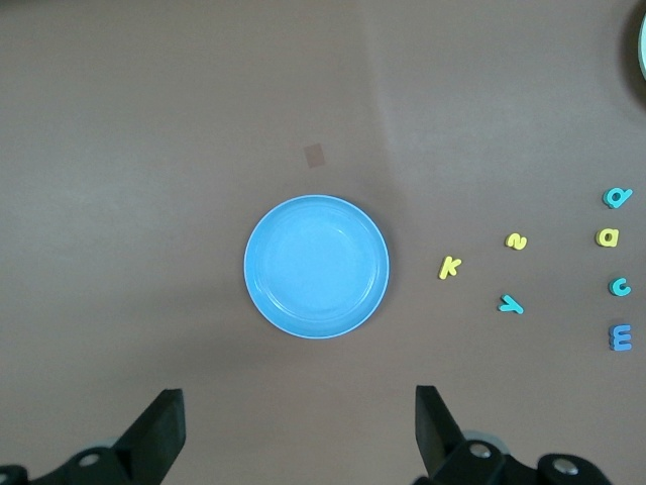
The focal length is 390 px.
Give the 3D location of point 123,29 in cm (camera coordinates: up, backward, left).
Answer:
(29.7, -53.1, 27.7)

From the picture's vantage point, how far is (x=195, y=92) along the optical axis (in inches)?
21.13

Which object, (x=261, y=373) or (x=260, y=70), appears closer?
(x=260, y=70)

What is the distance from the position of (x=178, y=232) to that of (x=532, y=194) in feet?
1.639

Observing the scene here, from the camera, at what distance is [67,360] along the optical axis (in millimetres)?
586

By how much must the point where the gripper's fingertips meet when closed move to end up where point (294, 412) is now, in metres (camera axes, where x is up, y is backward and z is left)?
(-0.185, -0.418, 0.037)

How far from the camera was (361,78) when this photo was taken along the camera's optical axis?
0.527 m

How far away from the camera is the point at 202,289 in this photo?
22.31 inches

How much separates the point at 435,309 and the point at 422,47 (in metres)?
0.358

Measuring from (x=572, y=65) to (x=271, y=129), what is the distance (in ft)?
1.355

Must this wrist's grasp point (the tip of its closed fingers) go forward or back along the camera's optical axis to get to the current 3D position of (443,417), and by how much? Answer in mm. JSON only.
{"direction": "back", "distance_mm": 42}

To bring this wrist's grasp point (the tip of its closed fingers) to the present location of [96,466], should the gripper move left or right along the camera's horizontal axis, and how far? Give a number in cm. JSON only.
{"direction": "left", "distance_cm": 4.9}

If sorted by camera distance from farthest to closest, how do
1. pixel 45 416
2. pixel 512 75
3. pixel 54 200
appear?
pixel 45 416, pixel 54 200, pixel 512 75

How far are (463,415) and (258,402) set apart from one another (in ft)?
0.997

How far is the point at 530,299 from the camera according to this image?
55.1 centimetres

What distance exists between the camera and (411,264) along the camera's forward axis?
552 mm

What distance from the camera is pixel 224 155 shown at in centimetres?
54.5

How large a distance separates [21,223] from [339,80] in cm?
50.2

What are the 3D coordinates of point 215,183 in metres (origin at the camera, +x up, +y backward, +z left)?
(0.089, -0.549, 0.156)

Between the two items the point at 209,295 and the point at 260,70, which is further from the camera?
the point at 209,295

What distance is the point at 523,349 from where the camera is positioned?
0.559 metres

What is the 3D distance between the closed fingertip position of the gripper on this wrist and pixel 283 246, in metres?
0.393

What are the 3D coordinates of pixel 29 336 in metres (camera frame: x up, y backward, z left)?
(-0.136, -0.584, 0.447)

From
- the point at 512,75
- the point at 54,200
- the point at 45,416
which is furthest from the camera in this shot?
the point at 45,416

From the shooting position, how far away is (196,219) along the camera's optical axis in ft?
1.824

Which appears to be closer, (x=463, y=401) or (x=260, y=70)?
(x=260, y=70)

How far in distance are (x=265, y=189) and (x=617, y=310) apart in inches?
20.65
